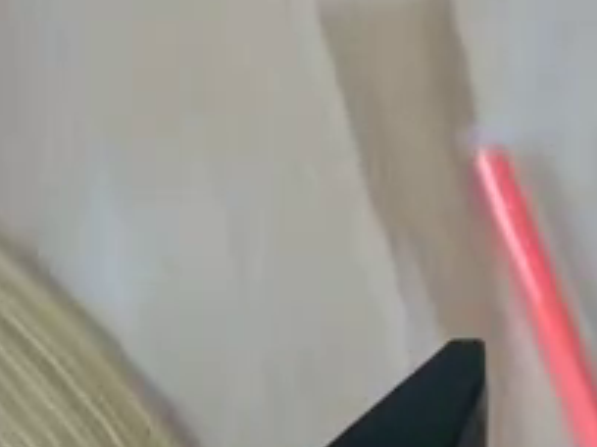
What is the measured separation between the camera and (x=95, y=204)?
215 mm

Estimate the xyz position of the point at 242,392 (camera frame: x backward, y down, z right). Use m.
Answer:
(-0.200, 0.034, -0.010)

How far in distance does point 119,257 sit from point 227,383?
3.5 cm

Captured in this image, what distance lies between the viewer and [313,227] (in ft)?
0.701

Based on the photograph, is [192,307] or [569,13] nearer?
[192,307]

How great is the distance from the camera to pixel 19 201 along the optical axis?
21.5cm

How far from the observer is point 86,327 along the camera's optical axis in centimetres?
20.5

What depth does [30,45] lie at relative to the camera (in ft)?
0.749

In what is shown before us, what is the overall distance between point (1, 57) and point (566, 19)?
13.2cm

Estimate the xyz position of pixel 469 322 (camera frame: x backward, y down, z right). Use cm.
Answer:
(-20.6, 2.2, 3.7)

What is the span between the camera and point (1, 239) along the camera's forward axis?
21.2 cm

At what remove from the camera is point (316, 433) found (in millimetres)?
197

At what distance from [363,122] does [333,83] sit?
1.2 cm

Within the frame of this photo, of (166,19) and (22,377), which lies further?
(166,19)

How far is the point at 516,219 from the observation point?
0.707 feet

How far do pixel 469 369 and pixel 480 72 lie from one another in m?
0.148

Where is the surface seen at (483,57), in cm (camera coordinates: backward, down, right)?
(-23.2, -4.1, 4.6)

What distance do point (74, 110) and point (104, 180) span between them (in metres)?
0.018

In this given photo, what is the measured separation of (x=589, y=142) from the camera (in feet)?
0.735

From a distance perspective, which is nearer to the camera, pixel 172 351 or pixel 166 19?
pixel 172 351

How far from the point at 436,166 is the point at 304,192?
0.101 ft
